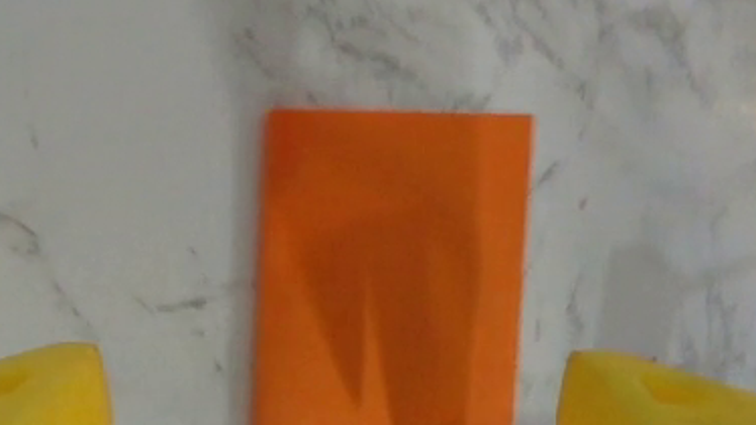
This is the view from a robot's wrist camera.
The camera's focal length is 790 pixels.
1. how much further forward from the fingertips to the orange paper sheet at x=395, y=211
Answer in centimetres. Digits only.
9.3
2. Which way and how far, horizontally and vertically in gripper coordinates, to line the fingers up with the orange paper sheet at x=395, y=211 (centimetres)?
right by 1.4 and down by 3.8
